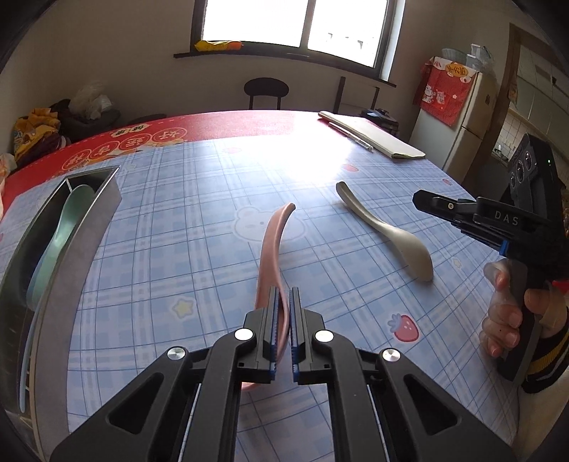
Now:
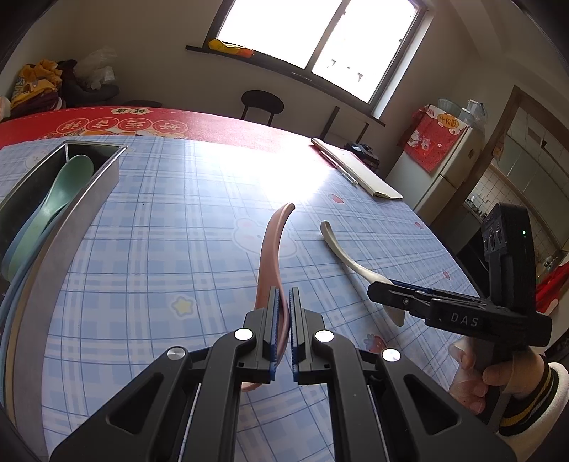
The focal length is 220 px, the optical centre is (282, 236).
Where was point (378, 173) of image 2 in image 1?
[399, 136]
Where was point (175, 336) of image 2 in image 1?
[176, 338]
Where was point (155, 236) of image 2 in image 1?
[156, 244]
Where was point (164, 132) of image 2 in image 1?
[163, 141]
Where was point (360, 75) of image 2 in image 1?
[360, 42]
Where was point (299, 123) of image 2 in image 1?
[309, 100]
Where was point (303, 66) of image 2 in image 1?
[297, 44]
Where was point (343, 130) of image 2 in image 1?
[355, 98]
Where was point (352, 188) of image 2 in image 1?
[368, 153]
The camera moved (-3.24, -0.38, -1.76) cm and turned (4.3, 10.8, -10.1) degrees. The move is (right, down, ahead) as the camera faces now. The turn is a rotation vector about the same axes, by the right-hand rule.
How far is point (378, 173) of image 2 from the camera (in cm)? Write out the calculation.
Same point in image 1: (399, 136)
Lens distortion: too large to triangulate
Depth by eye ≈ 189.2 cm
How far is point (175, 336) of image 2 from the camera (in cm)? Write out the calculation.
Same point in image 1: (176, 338)
Lens distortion: too large to triangulate
Depth by eye ≈ 11.5 cm
